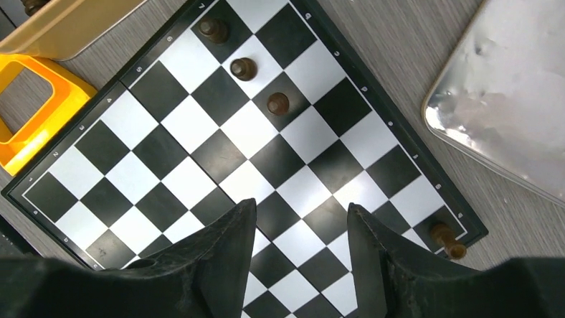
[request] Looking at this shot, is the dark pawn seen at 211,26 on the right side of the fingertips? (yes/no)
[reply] no
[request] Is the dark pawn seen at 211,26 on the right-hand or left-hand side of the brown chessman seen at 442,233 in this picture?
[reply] left
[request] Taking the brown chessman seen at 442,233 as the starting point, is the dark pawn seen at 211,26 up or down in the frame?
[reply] up
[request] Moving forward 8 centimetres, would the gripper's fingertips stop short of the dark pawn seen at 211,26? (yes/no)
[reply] yes
